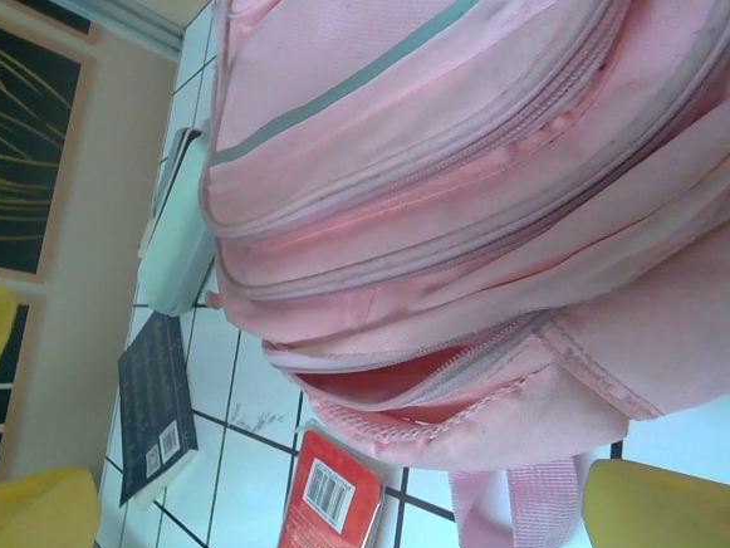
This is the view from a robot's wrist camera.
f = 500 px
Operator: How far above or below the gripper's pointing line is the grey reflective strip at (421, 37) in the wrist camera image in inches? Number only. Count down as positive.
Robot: -3.2
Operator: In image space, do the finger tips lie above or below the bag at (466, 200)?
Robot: below
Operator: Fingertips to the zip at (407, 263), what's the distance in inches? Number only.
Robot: 3.8
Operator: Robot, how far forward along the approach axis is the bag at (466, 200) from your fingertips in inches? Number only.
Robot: 3.6
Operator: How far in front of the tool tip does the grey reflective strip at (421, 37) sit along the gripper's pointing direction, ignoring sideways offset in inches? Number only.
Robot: 5.6
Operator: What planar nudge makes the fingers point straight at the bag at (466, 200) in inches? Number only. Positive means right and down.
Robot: (+1.7, -1.2)
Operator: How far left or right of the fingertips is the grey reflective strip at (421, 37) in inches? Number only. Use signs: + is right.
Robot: +1.3
